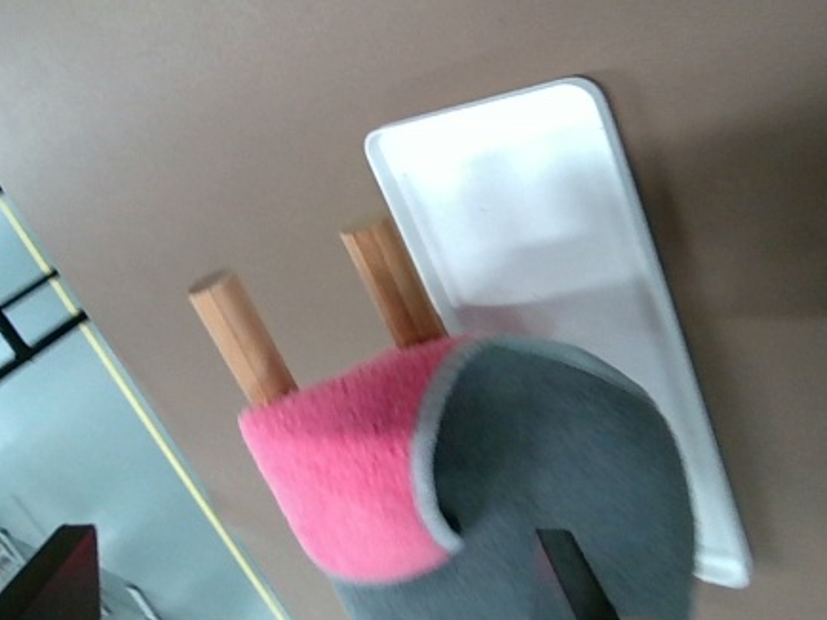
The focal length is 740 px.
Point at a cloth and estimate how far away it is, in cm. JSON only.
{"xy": [514, 495], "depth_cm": 21.0}
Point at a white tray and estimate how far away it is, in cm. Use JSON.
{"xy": [514, 206], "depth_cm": 27.4}
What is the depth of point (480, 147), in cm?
26.8
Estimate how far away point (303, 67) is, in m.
0.302
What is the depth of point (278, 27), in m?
0.298
